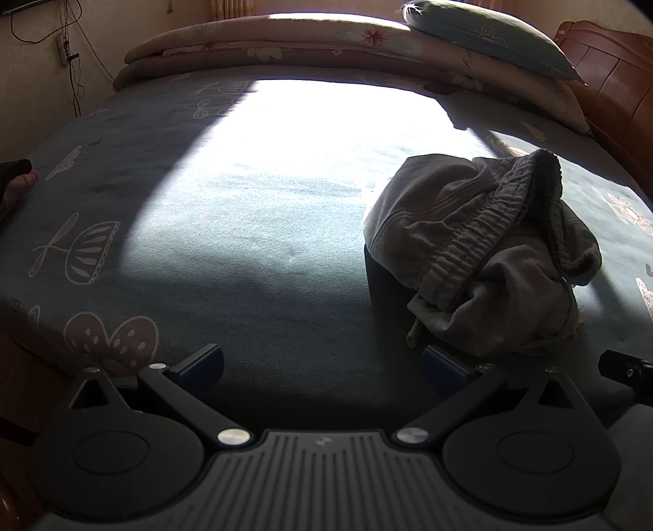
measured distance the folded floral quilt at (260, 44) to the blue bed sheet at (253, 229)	0.89 m.
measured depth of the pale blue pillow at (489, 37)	0.65 m.
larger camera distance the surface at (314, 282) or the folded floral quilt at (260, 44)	The folded floral quilt at (260, 44).
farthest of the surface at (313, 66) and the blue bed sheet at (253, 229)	The surface at (313, 66).
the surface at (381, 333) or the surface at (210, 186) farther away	The surface at (210, 186).
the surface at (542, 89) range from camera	0.74 m.
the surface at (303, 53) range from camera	0.81 m.
